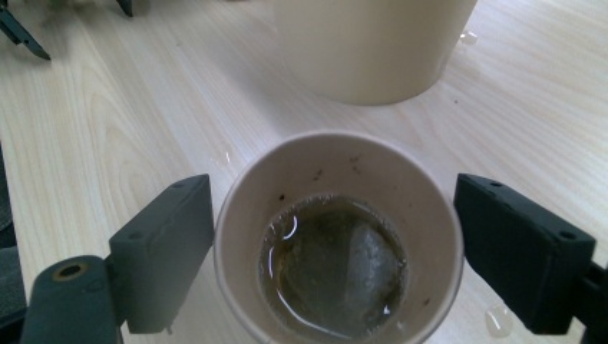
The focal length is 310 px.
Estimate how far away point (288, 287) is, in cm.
12.8
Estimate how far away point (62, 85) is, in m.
0.26
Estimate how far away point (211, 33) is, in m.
0.28
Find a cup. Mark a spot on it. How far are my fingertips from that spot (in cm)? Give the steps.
Where the fingertips would meet: pixel (327, 195), depth ≈ 11.2 cm
Cup: pixel (367, 48), depth ≈ 18.3 cm
Forward = object depth − fingertip depth = 18.3 − 11.2 = 7.1 cm
Right of the fingertips ≈ 2.9 cm
Down from the fingertips ≈ -8.2 cm
Total distance = √(forward² + right² + down²) = √(7.1² + 2.9² + (-8.2)²) = 11.2 cm
